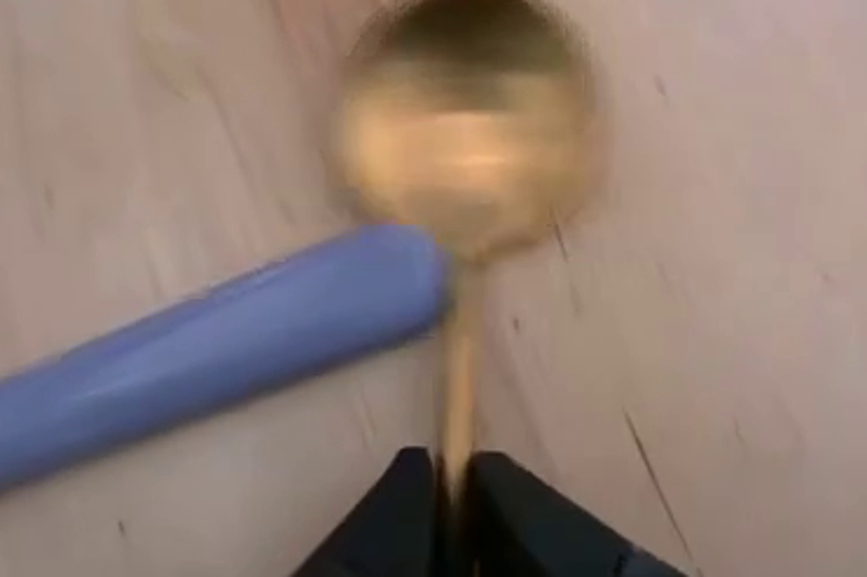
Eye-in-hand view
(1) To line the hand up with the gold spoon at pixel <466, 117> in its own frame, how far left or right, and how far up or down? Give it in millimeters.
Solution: right: 1 mm, then up: 48 mm
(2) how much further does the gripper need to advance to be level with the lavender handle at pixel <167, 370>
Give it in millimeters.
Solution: about 6 mm
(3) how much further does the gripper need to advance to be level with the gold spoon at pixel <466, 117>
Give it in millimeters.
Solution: about 29 mm
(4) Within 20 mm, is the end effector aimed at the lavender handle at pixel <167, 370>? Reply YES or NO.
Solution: NO
